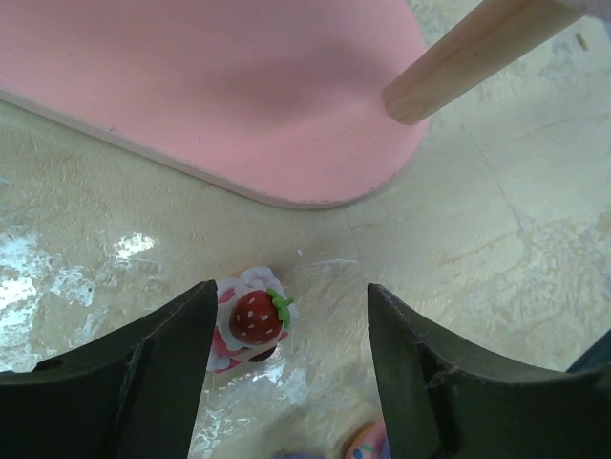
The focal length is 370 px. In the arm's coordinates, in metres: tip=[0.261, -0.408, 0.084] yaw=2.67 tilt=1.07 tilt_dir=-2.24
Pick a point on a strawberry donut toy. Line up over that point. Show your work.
Strawberry donut toy: at (255, 317)
Spot straight below the gripper: (291, 294)
Error right in the picture ≈ -0.014 m
Error up in the picture ≈ -0.010 m
Picture right, in the arm's axes = (cos(yaw), sin(yaw)) = (cos(2.67), sin(2.67)) = (-0.891, 0.454)
Picture up, in the arm's axes = (-sin(yaw), cos(yaw)) = (-0.454, -0.891)
Move = error right × picture right + error up × picture up = -0.014 × (-0.891, 0.454) + (-0.010) × (-0.454, -0.891) = (0.017, 0.003) m
Goal = tip + move = (0.261, -0.408) + (0.017, 0.003) = (0.278, -0.405) m
Length of the move = √(0.017² + 0.003²) = 0.017 m
Lined up to begin with (within 0.02 m)? 0.017 < 0.02, so yes
